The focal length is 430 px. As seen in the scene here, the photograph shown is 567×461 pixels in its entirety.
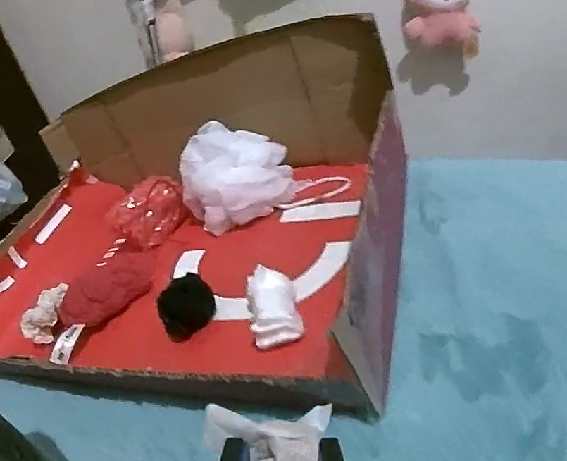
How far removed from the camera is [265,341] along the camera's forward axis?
0.748 ft

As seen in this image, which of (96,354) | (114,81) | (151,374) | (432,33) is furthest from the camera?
(114,81)

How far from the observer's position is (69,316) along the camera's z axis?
283 mm

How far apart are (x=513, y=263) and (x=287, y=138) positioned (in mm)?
231

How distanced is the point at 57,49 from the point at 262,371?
1.54 m

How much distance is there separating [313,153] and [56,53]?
1.37m

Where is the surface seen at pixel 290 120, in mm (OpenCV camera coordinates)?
(6, -101, 386)

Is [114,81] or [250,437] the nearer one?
[250,437]

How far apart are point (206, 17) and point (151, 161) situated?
0.89 meters

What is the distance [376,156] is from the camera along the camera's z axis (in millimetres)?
228

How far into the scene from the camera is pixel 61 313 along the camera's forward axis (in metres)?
0.29

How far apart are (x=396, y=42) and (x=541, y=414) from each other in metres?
1.08

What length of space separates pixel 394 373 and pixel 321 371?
0.04 meters

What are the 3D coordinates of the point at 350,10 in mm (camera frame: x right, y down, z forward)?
(170, -593, 1033)

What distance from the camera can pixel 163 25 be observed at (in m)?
1.10

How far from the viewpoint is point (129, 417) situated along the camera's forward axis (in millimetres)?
226

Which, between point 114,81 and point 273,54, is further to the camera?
point 114,81

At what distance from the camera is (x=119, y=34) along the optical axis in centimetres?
123.6

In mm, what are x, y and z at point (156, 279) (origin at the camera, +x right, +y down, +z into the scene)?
(-99, 36, 327)

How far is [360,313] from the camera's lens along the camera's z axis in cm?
16.4

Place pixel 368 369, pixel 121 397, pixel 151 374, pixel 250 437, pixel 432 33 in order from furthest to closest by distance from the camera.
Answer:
1. pixel 432 33
2. pixel 121 397
3. pixel 151 374
4. pixel 368 369
5. pixel 250 437

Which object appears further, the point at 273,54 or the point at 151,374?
the point at 273,54

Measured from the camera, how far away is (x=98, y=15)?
120.1 centimetres
